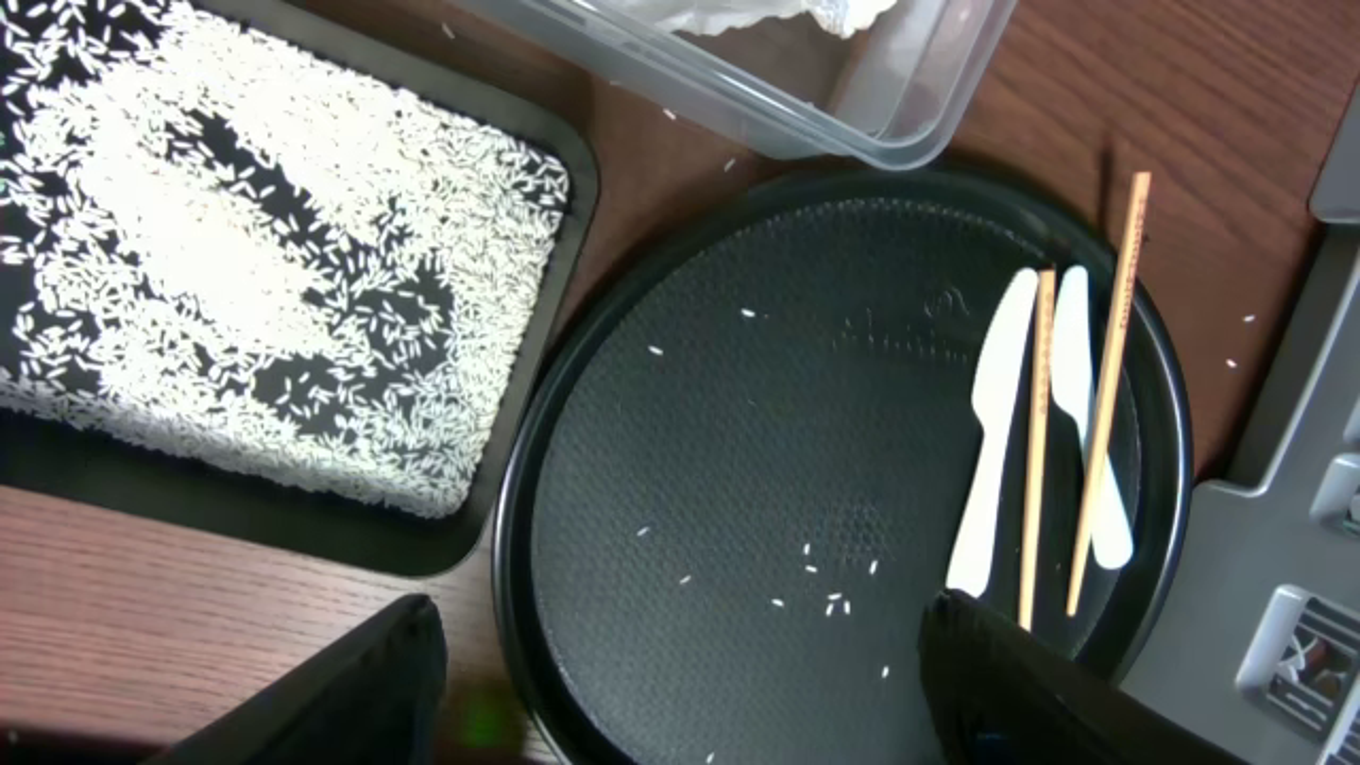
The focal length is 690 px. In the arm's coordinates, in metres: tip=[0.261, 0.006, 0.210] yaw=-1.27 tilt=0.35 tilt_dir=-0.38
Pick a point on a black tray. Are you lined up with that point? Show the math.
Black tray: at (69, 464)
Going straight down, the gripper lands at: (578, 372)
Error right in the image ≈ -0.190 m
Error up in the image ≈ -0.030 m
Image right, in the arm's axes = (cos(yaw), sin(yaw)) = (cos(-1.27), sin(-1.27)) = (0.296, -0.955)
Image up, in the arm's axes = (-sin(yaw), cos(yaw)) = (0.955, 0.296)
Move = error right * image right + error up * image up = -0.190 * (0.296, -0.955) + (-0.030) * (0.955, 0.296) = (-0.085, 0.173) m
Goal = tip + move = (0.261, 0.006) + (-0.085, 0.173) = (0.176, 0.179) m
Length of the move = sqrt((-0.085)^2 + 0.173^2) = 0.193 m
Lined up (within 0.02 m)? 0.193 >= 0.02, so no
